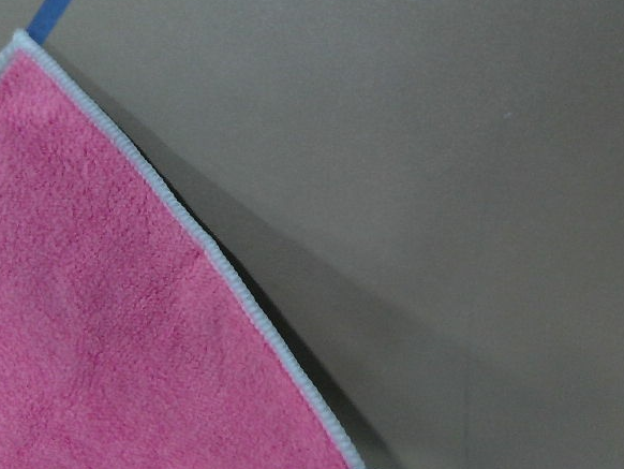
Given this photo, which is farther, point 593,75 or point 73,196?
point 73,196

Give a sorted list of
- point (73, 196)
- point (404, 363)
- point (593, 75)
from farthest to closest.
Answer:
point (73, 196) > point (404, 363) > point (593, 75)

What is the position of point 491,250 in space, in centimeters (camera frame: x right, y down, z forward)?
(6.5, 0.6, 17.8)

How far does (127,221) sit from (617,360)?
0.635 ft

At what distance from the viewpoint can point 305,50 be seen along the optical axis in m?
0.185

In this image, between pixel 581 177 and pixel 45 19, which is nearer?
pixel 581 177

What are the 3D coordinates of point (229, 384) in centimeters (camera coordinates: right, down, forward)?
(-3.2, 5.9, 19.6)

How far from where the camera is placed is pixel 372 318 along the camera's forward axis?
192 millimetres

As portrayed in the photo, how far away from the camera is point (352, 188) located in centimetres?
18.8

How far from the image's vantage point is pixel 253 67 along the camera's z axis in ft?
0.627

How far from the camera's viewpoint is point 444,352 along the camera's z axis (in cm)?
18.7

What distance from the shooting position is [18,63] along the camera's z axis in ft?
0.707

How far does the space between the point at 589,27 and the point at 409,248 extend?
0.095m

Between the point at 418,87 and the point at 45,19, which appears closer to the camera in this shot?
the point at 418,87

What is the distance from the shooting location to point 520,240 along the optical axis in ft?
0.573

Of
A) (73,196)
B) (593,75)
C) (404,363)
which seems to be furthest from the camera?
(73,196)

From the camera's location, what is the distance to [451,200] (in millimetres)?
179

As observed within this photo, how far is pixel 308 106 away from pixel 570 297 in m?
0.118

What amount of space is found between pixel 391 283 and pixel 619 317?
0.079 metres

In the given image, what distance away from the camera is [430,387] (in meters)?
0.190

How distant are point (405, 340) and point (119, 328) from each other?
0.117m

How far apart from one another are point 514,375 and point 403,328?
0.043 m

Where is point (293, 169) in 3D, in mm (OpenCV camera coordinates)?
(-7, -25, 192)
